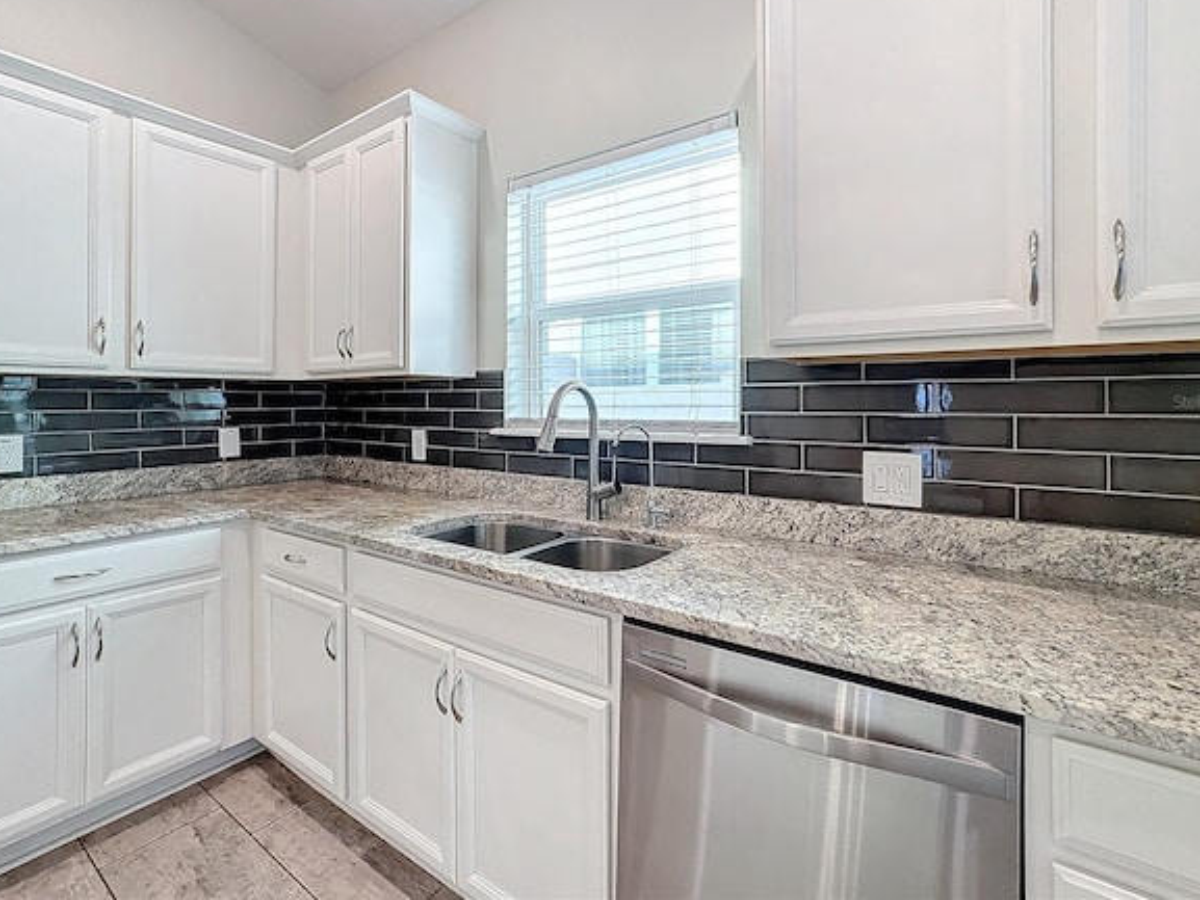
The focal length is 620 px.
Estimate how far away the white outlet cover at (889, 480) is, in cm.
148.0
